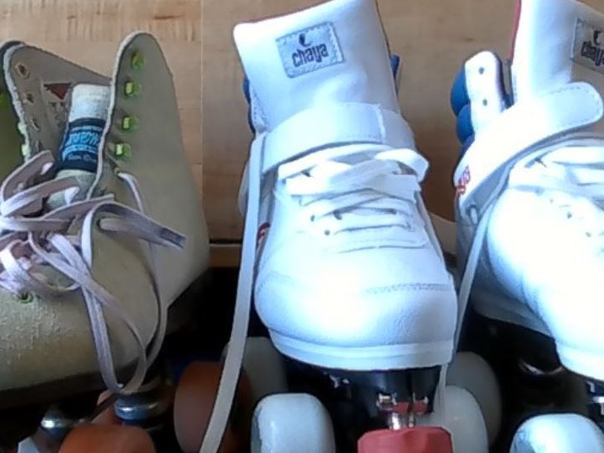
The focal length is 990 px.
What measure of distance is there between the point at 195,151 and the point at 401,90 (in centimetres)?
18

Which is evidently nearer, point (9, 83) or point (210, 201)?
point (9, 83)

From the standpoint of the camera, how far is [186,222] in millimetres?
677

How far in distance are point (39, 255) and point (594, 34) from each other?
0.41m

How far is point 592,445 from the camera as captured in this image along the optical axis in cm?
51

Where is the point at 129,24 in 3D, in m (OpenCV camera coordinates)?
(-0.15, -0.17, 0.82)

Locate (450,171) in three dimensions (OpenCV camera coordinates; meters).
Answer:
(0.13, -0.05, 0.85)

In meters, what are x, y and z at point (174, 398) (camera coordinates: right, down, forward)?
(-0.09, 0.12, 0.68)

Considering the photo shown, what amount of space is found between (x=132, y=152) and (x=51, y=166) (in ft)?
0.18

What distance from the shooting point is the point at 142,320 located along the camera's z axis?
0.56 meters

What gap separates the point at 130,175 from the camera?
2.02 ft

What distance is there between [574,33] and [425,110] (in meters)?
0.18

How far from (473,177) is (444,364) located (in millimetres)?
185

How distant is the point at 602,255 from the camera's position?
0.57 m

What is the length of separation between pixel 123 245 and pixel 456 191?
28cm

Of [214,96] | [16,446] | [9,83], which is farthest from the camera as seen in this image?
[214,96]

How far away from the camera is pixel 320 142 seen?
671mm

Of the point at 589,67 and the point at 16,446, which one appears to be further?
the point at 589,67

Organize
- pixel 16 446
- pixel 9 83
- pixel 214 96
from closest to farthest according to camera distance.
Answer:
pixel 16 446 → pixel 9 83 → pixel 214 96

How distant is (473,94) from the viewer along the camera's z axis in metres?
0.71

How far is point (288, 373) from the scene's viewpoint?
699 millimetres

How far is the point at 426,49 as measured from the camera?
823mm

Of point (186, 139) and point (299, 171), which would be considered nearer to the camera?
point (299, 171)
